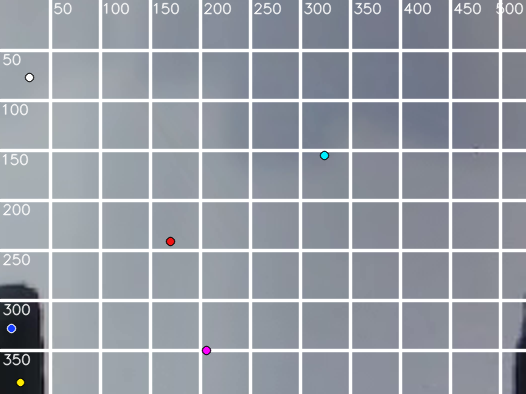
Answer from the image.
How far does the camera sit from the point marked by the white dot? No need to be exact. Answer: The estimated depth of the point marked by the white dot from the camera is 23 cm.
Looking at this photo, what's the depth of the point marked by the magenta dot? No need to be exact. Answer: The point marked by the magenta dot appears at a camera distance of 25 cm.
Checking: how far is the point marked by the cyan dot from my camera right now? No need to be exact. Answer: Seen from the camera, the point marked by the cyan dot lies at a depth of 24 cm.
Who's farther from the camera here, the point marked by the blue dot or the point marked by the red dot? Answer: Checking the point marked by the blue dot against the point marked by the red dot, the farther from the camera turns out to be the point marked by the red dot.
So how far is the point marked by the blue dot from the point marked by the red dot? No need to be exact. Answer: A straight line from the point marked by the blue dot to the point marked by the red dot would be 13 cm long.
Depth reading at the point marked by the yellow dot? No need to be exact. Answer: The camera sees the point marked by the yellow dot at a depth of 11 cm.
